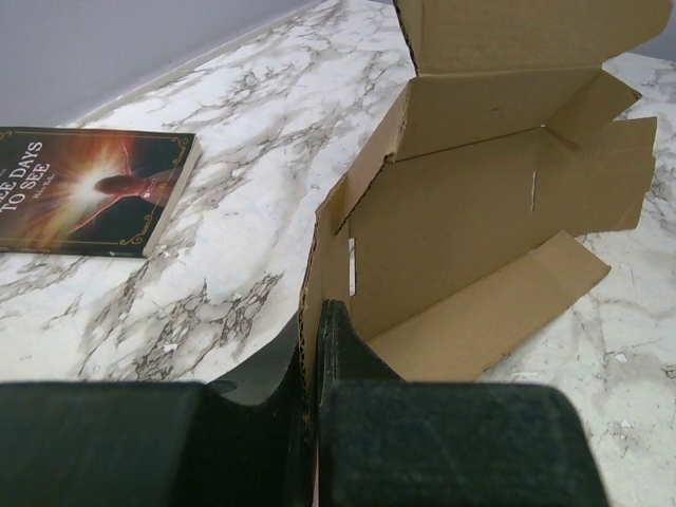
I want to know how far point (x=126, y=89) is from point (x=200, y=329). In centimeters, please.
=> approx. 39.2 centimeters
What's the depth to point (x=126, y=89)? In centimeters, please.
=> approx. 51.5 centimeters
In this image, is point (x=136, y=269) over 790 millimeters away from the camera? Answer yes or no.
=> no
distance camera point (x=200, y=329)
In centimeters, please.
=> approx. 28.1 centimeters
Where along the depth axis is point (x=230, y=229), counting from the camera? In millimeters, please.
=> approx. 343 millimeters
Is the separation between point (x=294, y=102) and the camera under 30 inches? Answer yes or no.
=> yes
